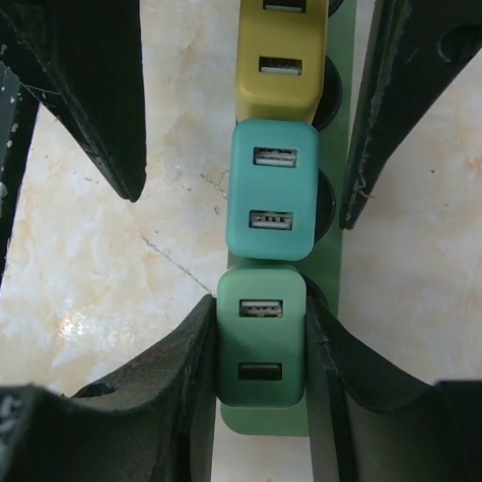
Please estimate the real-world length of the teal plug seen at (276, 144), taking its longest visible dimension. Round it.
0.04 m
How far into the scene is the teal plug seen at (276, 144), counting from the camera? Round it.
0.13 m
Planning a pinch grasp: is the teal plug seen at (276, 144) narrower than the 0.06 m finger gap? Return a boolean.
True
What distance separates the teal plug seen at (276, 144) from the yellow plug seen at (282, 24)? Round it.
0.04 m
